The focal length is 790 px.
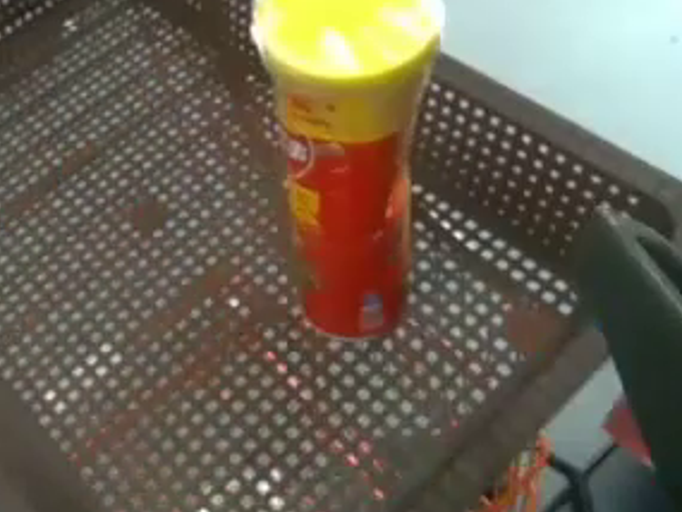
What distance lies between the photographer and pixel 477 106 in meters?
0.458

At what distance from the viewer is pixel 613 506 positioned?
3.657 ft

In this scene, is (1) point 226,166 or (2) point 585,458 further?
(2) point 585,458

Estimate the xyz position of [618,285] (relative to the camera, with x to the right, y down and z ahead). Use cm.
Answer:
(4.0, 0.5, 12.6)

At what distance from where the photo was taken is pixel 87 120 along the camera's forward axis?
0.549 m

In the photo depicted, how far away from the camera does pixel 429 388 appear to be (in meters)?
0.442

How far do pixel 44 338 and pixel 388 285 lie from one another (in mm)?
213

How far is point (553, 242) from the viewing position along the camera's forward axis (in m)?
0.465

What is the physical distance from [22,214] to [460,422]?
0.309 m

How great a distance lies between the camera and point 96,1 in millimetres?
605

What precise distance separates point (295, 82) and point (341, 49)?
20 mm

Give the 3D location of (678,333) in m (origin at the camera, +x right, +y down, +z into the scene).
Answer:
(0.042, 0.010, 0.111)

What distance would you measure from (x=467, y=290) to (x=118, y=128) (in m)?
0.262

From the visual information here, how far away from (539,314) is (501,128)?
104 mm

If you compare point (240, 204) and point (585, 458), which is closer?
point (240, 204)

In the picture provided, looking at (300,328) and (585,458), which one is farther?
(585,458)

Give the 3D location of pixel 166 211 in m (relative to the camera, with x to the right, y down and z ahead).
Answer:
(-0.114, -0.028, 0.510)

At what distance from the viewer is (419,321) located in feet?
1.524

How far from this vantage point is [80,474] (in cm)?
42.4

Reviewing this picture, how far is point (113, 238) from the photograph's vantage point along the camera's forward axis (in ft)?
1.644

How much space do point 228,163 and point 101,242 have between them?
99 millimetres
